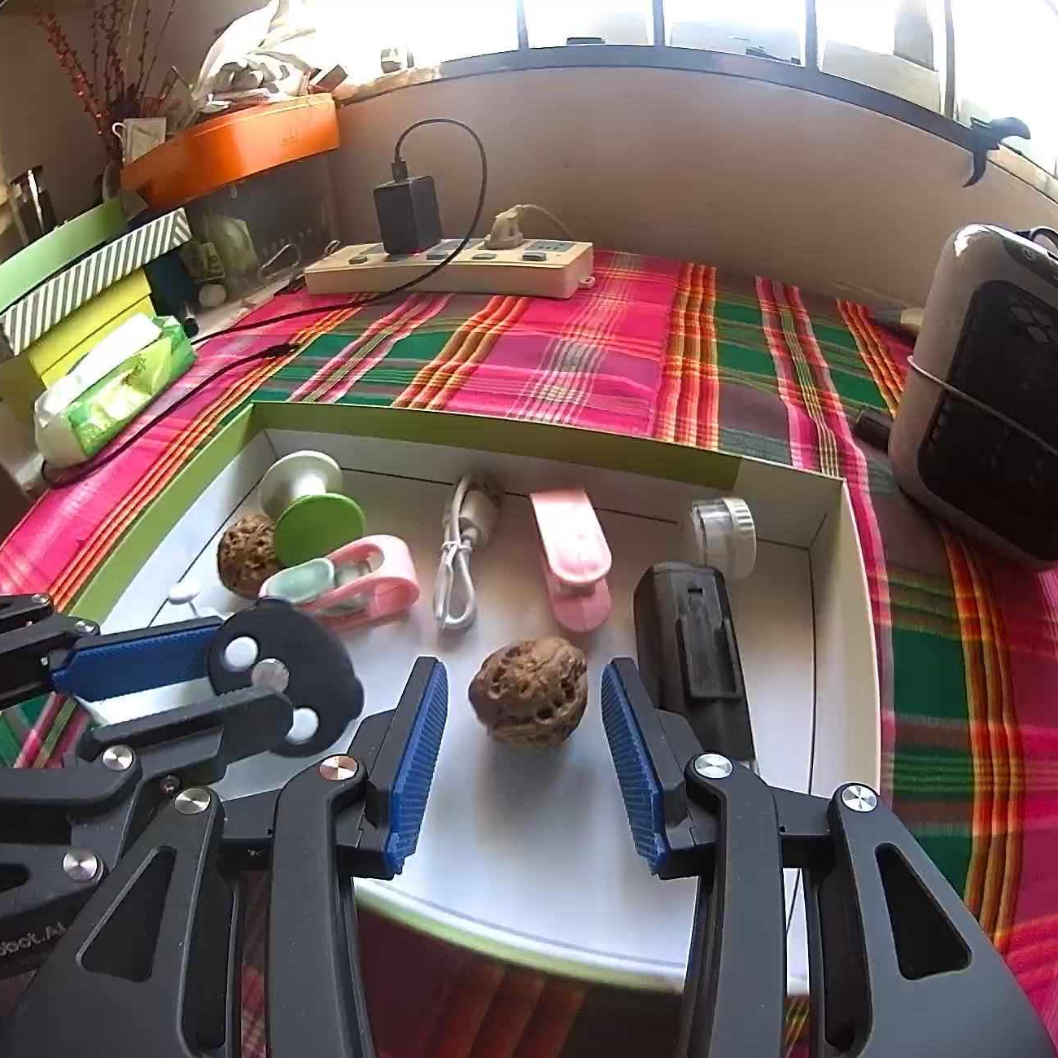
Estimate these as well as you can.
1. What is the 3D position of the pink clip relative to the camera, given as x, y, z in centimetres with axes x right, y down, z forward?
(1.5, 0.4, 13.8)
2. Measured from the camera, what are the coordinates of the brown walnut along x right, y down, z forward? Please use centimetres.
(0.2, 3.3, 11.4)
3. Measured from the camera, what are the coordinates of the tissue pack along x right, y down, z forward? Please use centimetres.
(-28.9, -11.2, 25.3)
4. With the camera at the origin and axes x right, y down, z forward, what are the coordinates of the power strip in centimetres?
(-4.7, -21.0, 33.9)
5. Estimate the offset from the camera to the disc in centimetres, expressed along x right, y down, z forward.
(-5.6, 3.7, 12.7)
